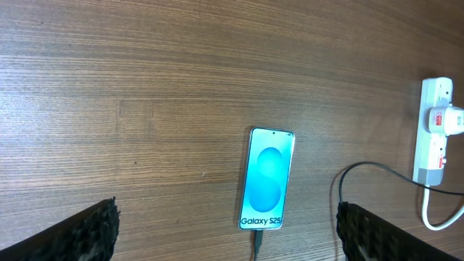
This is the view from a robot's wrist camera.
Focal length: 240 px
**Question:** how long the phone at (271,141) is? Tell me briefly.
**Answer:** In the real world, the longest dimension of the phone at (271,141) is about 146 millimetres.

